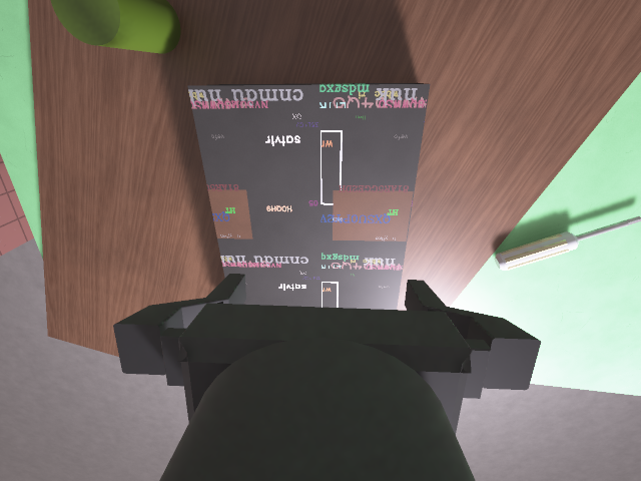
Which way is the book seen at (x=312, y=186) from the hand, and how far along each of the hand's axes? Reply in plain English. To bring the fingertips to the book seen at (x=312, y=186), the gripper must move 1 cm left, 4 cm up and 8 cm forward.
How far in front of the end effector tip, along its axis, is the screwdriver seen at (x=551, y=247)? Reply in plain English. Depth-wise, along the approach, the screwdriver seen at (x=551, y=247) lies in front of the fingers by 11 cm.
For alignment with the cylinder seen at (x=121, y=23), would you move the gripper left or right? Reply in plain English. With respect to the fingers, the cylinder seen at (x=121, y=23) is located on the left.
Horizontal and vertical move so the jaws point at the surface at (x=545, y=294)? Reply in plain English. To aim the arm at the surface at (x=545, y=294), jog it 22 cm right and 7 cm down.
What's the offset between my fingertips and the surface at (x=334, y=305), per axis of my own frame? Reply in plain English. Relative to the gripper's fingertips, the surface at (x=334, y=305) is positioned 1 cm right, 7 cm down and 11 cm forward.
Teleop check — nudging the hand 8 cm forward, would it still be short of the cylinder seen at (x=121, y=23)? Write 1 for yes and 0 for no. 0
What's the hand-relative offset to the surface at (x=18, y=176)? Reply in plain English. The hand-frame displacement from the fingertips to the surface at (x=18, y=176) is 28 cm left, 5 cm up and 12 cm forward.
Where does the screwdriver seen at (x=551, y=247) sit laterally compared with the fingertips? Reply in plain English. Compared with the fingertips, the screwdriver seen at (x=551, y=247) sits off to the side by 20 cm right.
